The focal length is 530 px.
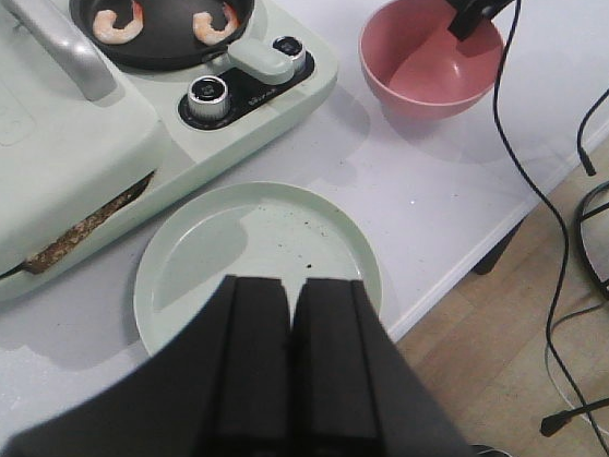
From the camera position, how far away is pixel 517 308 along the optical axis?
1.318m

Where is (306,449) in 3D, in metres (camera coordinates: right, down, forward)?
(0.000, 0.028, 0.071)

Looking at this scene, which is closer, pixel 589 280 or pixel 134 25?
pixel 134 25

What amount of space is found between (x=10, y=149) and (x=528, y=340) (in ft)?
3.981

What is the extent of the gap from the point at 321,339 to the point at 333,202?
38.4 cm

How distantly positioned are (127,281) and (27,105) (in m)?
0.148

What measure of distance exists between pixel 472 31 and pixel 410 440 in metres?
0.487

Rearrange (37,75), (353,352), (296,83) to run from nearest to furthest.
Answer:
(353,352) < (37,75) < (296,83)

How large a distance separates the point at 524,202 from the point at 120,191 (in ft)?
1.134

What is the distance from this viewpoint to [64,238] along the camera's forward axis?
0.356 m

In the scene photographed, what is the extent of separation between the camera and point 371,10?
610 mm

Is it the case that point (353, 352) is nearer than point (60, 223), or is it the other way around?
point (353, 352)

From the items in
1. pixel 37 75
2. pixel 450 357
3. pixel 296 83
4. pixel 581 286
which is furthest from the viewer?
pixel 581 286

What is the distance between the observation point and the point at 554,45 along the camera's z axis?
597 mm

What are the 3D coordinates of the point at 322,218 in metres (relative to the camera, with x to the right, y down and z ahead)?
(0.015, -0.008, 0.454)

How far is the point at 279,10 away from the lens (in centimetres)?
51.1

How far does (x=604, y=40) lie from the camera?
0.607 m

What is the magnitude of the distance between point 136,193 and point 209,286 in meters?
0.091

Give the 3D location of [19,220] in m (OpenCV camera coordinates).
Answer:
(-0.176, -0.005, 0.329)

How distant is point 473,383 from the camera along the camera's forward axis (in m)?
1.214

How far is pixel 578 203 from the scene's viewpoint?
1.524m

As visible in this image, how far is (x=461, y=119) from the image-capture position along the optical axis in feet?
1.746

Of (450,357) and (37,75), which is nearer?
(37,75)
